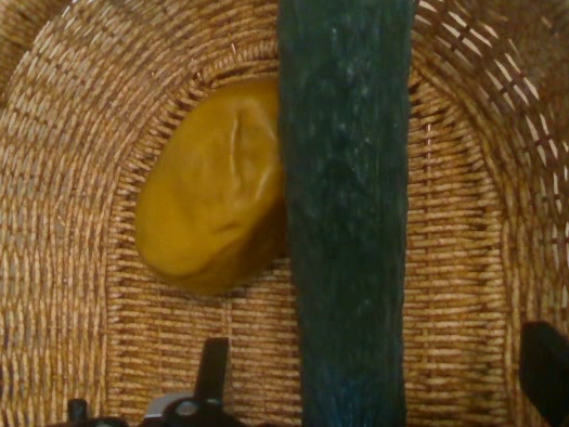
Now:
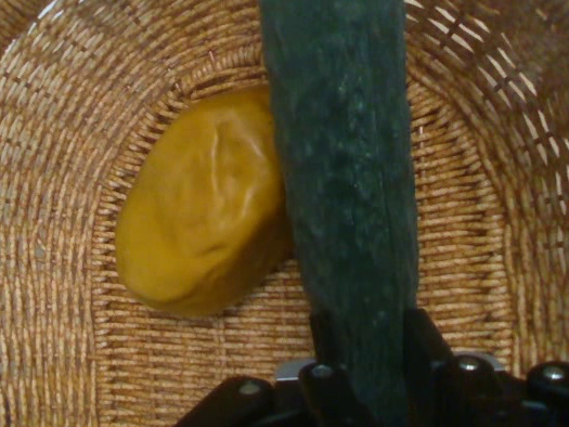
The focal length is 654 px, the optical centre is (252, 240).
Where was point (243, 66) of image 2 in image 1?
[263, 59]
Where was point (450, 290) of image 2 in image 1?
[449, 281]
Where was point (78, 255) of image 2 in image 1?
[96, 232]
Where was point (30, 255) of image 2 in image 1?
[50, 229]
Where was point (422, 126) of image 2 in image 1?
[430, 124]
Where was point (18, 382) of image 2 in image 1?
[33, 350]
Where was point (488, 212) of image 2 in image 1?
[488, 208]
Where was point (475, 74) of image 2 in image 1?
[482, 77]
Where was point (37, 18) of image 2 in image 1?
[71, 3]
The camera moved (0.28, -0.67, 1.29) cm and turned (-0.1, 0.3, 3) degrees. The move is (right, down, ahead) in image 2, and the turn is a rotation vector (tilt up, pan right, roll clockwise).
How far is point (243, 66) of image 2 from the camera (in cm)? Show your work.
In image 1: (263, 59)
Lens distortion: small
With the camera's turn undone = (263, 59) rotated by (0.1, -0.3, -3) degrees = (250, 58)
Disparity in y = 58 − 66 = -8 px, too small to triangulate
Depth by eye ≈ 26.1 cm
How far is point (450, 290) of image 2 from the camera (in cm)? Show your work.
In image 1: (449, 281)
Lens distortion: small
With the camera's turn undone = (449, 281) rotated by (0.1, -0.3, -3) degrees = (447, 270)
Disparity in y = 270 − 290 = -20 px
Pixels from centre = 270 − 240 = 30 px
Depth = (focal length × move down − pixels from centre × move ahead) / disparity = (654 × (-0.67) − 30 × 1.29) / (-20) = (-438.18 − 38.7) / (-20) = -476.88 / (-20) = 23.8 cm
